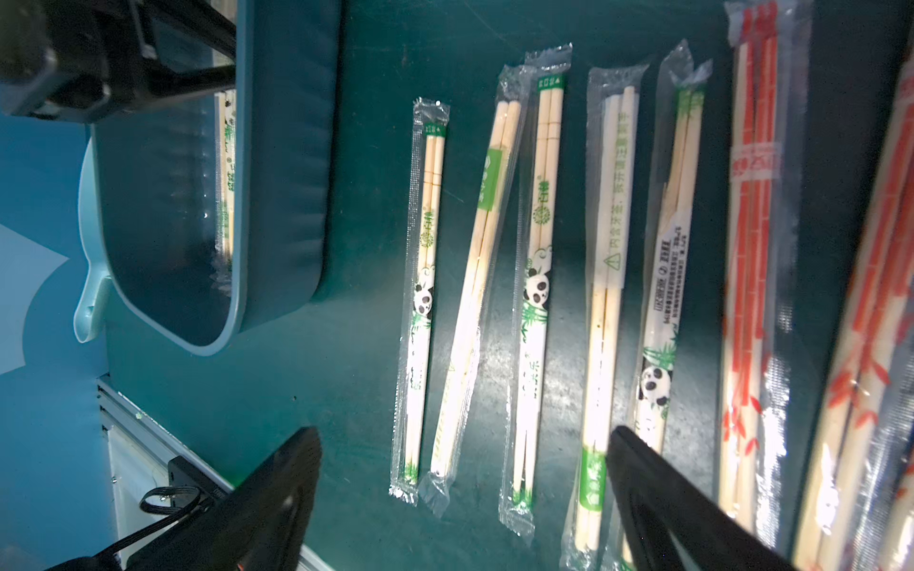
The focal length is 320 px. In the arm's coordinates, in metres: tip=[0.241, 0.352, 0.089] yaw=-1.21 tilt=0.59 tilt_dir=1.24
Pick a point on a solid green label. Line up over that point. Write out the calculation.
Solid green label: pixel (493, 157)
Spot straight below the gripper: (526, 367)
Error right in the image ≈ -0.017 m
Error up in the image ≈ 0.097 m
Image right, in the arm's axes = (cos(yaw), sin(yaw)) = (cos(-1.21), sin(-1.21)) = (0.353, -0.936)
Image up, in the arm's axes = (-sin(yaw), cos(yaw)) = (0.936, 0.353)
Move = error right × image right + error up × image up = -0.017 × (0.353, -0.936) + 0.097 × (0.936, 0.353) = (0.085, 0.050) m
Target = tip + move = (0.241, 0.352) + (0.085, 0.050) = (0.326, 0.402) m
Distance to move = √(0.085² + 0.050²) = 0.099 m
Already lined up (within 0.02 m)? 0.099 ≥ 0.02, so no
